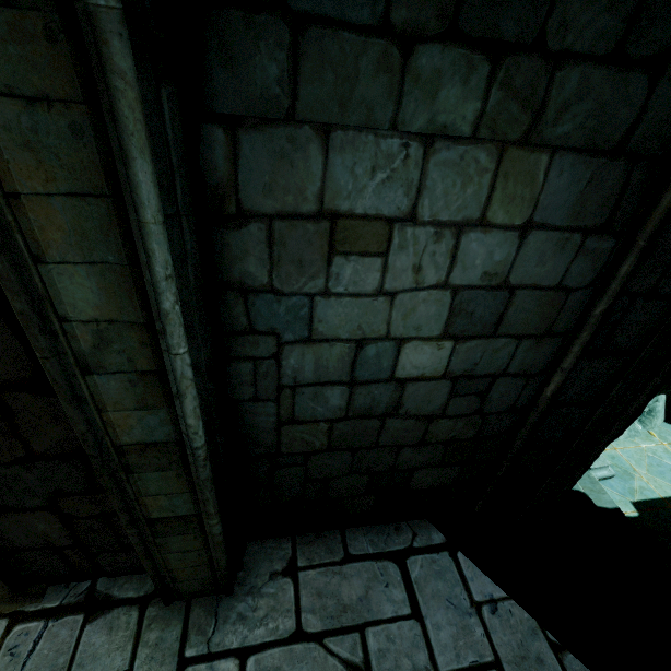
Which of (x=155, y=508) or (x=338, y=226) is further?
(x=155, y=508)

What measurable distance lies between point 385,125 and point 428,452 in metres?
2.26

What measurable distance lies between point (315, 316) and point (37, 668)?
3001mm

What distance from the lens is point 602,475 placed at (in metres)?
6.77

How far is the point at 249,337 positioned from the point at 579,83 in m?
1.81

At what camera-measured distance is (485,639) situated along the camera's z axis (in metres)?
2.63

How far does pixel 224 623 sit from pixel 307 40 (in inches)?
138

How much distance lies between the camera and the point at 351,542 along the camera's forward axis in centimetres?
313

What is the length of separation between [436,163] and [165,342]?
134 centimetres

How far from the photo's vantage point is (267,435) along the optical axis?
230 centimetres

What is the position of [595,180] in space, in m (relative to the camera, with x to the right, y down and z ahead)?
(1.23, -0.73, 1.66)

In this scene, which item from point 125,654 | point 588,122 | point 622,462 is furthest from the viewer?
point 622,462

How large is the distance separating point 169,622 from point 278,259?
2802 millimetres

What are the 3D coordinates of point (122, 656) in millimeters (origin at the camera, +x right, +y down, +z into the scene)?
(-1462, 2203, 2390)

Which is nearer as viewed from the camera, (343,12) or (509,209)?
(343,12)

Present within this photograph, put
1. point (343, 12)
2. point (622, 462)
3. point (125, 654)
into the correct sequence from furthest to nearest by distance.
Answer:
point (622, 462) → point (125, 654) → point (343, 12)

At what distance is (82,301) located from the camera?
1202mm

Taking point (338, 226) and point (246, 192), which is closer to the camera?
point (246, 192)

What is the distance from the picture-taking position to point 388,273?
5.75ft

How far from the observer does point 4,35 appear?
0.81 m

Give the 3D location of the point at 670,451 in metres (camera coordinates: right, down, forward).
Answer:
(7.35, 2.56, 7.61)

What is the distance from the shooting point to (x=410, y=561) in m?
3.04

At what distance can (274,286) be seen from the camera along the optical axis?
5.56 ft
